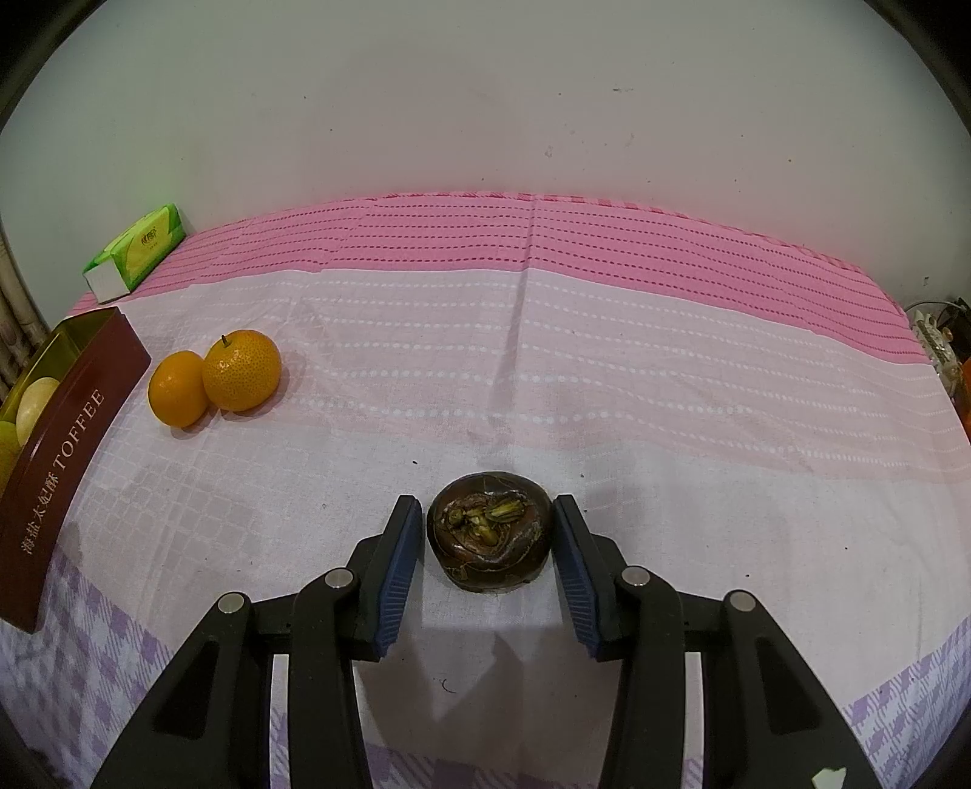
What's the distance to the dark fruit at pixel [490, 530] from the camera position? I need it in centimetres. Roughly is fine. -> It's 10 centimetres away.
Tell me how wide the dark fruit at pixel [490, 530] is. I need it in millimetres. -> About 36 millimetres.
